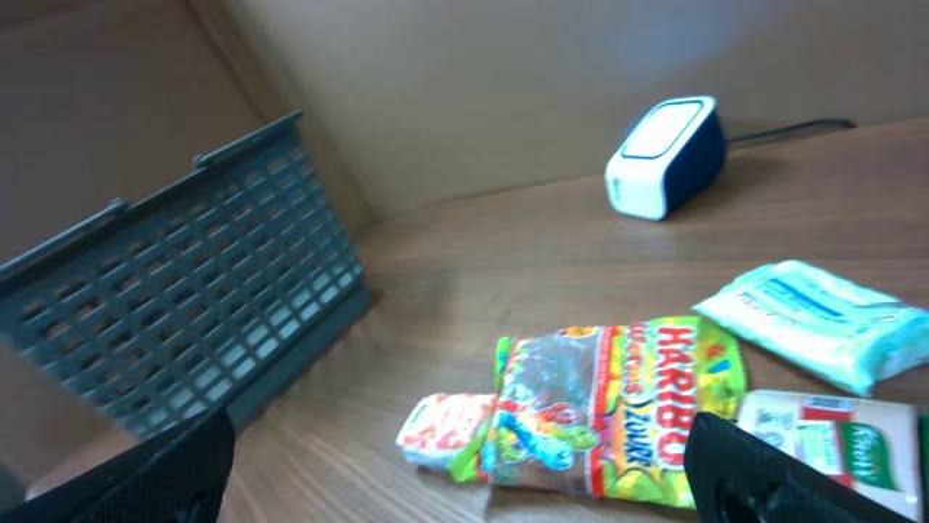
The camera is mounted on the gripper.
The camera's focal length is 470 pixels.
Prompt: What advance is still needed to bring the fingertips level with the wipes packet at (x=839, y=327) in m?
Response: Looking down the gripper's axis, the fingertips are behind the wipes packet at (x=839, y=327) by 0.154 metres.

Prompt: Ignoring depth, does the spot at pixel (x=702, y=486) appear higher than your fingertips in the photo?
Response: No.

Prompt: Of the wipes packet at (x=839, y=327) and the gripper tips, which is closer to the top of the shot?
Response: The wipes packet at (x=839, y=327) is nearer the top of the shot than the gripper tips.

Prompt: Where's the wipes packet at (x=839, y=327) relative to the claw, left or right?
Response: From the hand's current position, the wipes packet at (x=839, y=327) is to the right.

